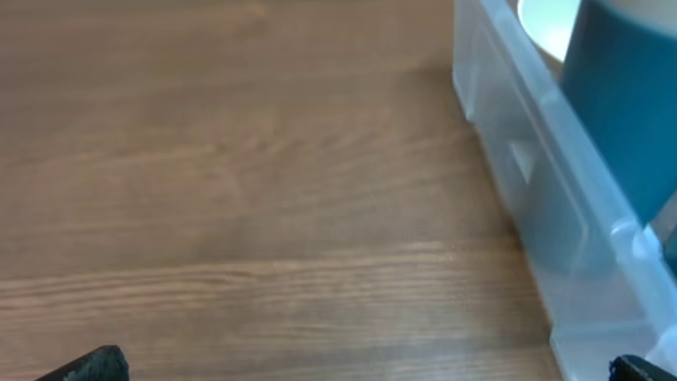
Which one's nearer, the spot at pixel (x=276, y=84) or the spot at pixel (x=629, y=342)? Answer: the spot at pixel (x=629, y=342)
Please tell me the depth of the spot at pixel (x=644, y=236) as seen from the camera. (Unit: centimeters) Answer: 16.8 centimeters
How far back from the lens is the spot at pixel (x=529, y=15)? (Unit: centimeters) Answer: 36.2 centimeters
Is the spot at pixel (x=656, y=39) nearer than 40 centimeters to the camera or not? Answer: yes
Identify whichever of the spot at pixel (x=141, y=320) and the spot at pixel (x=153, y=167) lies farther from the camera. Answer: the spot at pixel (x=153, y=167)
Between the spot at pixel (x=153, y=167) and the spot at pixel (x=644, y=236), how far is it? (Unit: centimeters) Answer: 35.3 centimeters
